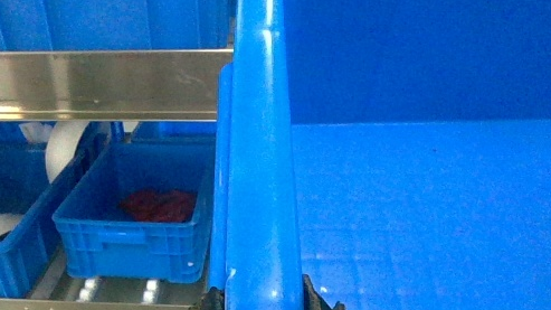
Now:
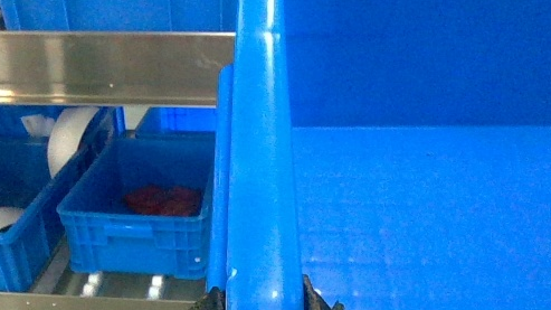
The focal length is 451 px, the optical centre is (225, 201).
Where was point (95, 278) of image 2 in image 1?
[92, 283]
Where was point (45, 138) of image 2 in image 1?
[43, 144]
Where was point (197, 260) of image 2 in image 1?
[190, 264]
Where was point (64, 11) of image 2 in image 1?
[47, 32]
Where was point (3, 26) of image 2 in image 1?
out of view
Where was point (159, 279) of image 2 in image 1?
[154, 283]
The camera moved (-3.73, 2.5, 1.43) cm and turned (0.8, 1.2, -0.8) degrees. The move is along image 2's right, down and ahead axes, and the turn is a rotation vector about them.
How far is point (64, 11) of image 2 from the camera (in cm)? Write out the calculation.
In image 1: (47, 32)
Lens distortion: small
With the camera's turn undone = (47, 32) rotated by (-0.8, -1.2, 0.8) degrees = (39, 35)
Disparity in x = 39 - 64 = -25 px
Pixels from centre = 39 - 225 = -186 px
Depth = (focal length * move right - pixels from centre * move ahead) / disparity = (451 * (-3.73) - (-186) * 1.43) / (-25) = (-1682.23 - (-265.98)) / (-25) = -1416.25 / (-25) = 56.6 cm
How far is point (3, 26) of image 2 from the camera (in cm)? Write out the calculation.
In image 1: out of view, so can't triangulate
Estimated depth ~ 61.2 cm
